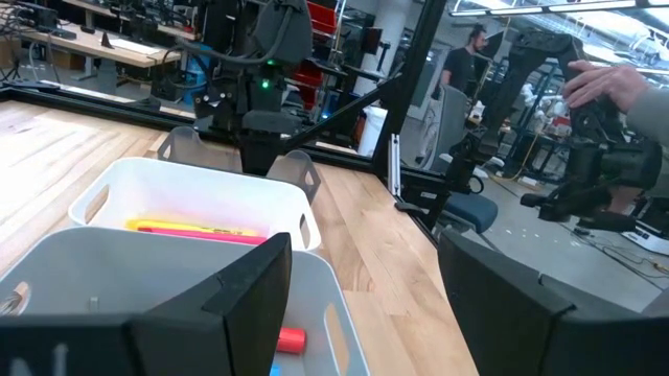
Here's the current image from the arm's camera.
Compute the lateral displacement of the yellow marker at column 184, row 228 from the center of the fingertips.
1) right by 18 centimeters 2) left by 18 centimeters
Answer: 2
Tell me how much farther the gripper must advance to line up with the yellow marker at column 184, row 228.
1) 25 centimeters 2) 17 centimeters
Answer: 1
